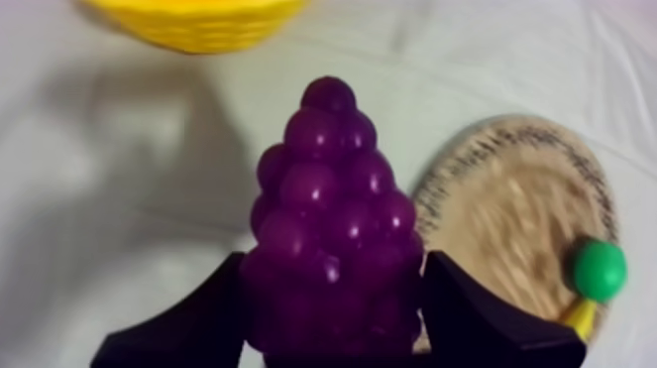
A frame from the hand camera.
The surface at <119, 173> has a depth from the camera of 11.2 inches.
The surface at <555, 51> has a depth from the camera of 15.3 inches.
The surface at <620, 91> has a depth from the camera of 16.4 inches.
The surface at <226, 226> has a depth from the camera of 11.9 inches.
